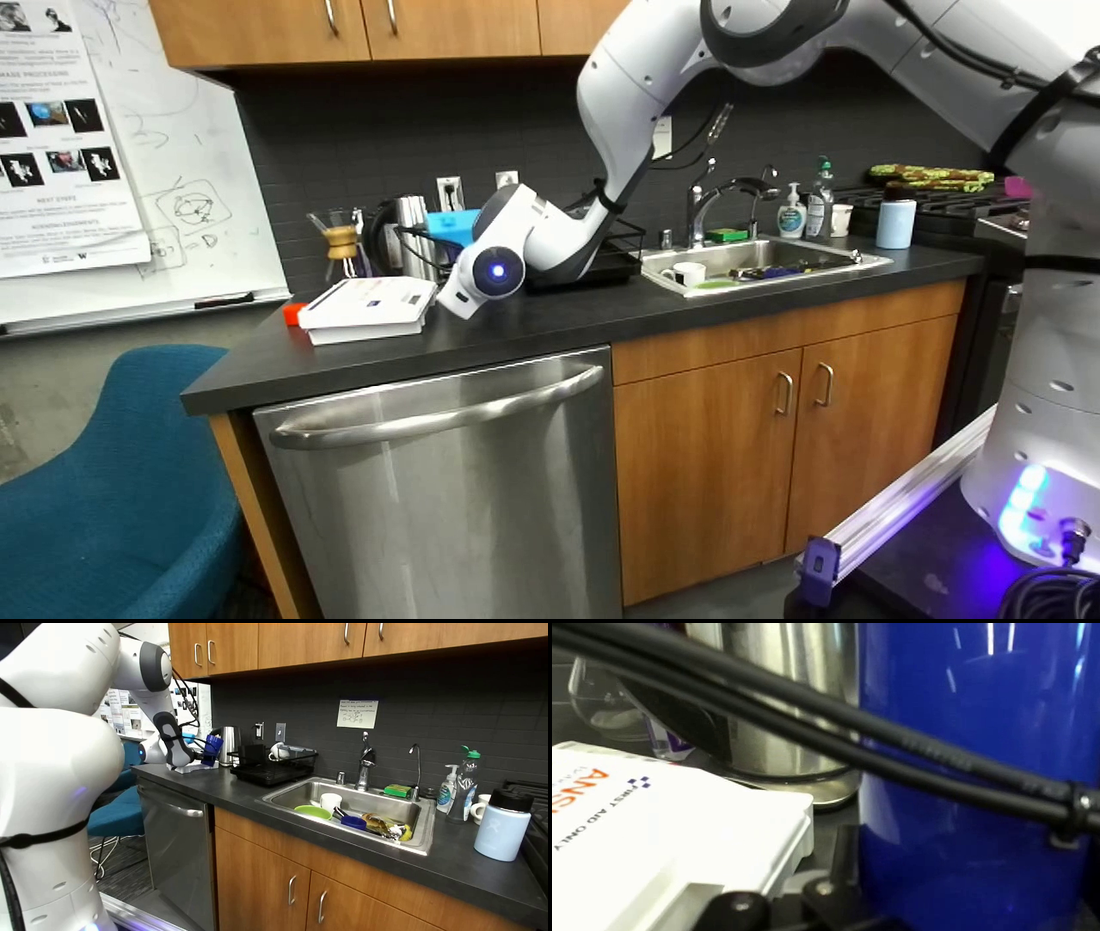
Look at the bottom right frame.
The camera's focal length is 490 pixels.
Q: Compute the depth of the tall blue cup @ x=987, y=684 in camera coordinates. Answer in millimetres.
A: 107 mm.
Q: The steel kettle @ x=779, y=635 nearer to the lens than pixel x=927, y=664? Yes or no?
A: No.
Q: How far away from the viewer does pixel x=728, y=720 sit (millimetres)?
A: 366 mm.
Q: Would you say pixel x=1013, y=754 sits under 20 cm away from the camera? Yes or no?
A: Yes.
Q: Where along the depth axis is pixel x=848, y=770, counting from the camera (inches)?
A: 14.9 in.
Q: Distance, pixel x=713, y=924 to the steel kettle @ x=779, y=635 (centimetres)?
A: 27.1 cm.
